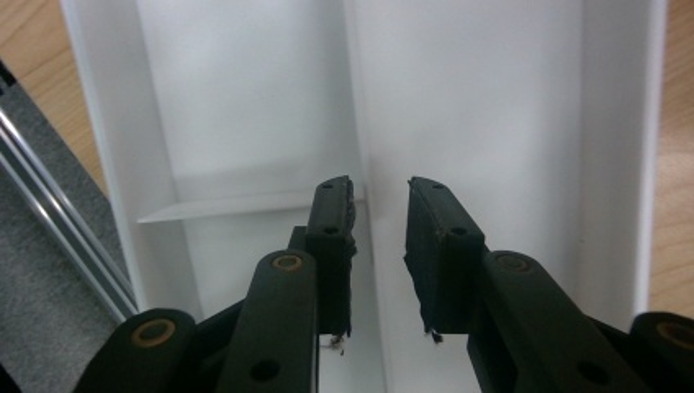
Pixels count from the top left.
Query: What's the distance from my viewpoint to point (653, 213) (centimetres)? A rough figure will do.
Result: Looks like 12 centimetres.
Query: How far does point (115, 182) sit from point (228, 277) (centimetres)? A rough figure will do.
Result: Roughly 6 centimetres in a straight line.
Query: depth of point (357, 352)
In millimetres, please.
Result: That's 144 millimetres.
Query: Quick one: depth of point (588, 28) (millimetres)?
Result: Somewhere near 112 millimetres.
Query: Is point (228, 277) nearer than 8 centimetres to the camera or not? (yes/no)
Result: no
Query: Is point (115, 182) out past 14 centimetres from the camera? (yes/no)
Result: no
